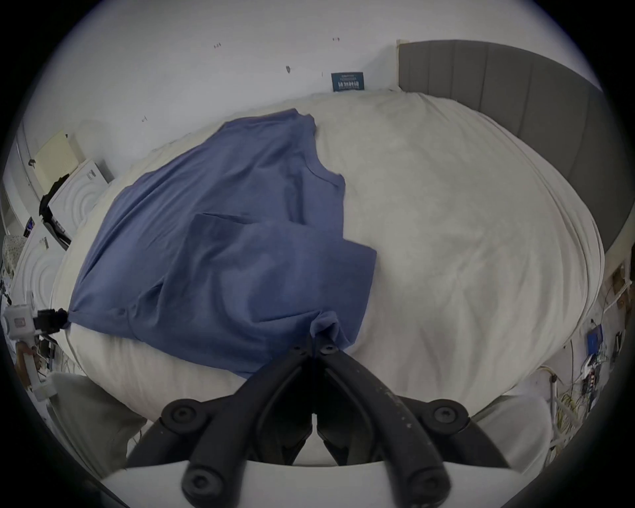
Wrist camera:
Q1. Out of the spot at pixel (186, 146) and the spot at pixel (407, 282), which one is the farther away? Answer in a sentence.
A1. Of the spot at pixel (186, 146) and the spot at pixel (407, 282), the one with the larger depth is the spot at pixel (186, 146).

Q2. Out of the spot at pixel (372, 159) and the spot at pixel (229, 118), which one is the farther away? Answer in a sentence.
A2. Of the spot at pixel (372, 159) and the spot at pixel (229, 118), the one with the larger depth is the spot at pixel (229, 118).

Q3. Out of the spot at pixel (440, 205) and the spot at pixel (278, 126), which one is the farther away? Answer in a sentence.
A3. Of the spot at pixel (440, 205) and the spot at pixel (278, 126), the one with the larger depth is the spot at pixel (278, 126).

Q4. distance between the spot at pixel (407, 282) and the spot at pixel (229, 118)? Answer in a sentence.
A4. The straight-line distance between the spot at pixel (407, 282) and the spot at pixel (229, 118) is 966 millimetres.

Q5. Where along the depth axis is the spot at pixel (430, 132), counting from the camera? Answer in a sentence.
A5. In this image, the depth of the spot at pixel (430, 132) is roughly 254 millimetres.

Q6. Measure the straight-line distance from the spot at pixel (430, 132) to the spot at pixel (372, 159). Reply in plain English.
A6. Straight-line distance, the spot at pixel (430, 132) to the spot at pixel (372, 159): 165 millimetres.

